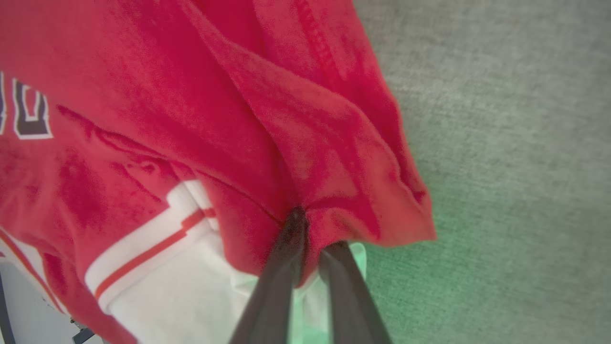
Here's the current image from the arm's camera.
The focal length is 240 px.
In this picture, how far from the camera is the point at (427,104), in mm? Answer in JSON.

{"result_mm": 72}

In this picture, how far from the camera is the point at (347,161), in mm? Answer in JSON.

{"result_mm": 74}

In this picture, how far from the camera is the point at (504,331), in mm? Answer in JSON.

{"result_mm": 86}

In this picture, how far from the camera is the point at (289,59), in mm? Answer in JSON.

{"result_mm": 70}

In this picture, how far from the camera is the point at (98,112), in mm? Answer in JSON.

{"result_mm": 80}

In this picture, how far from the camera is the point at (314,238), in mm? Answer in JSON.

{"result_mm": 79}

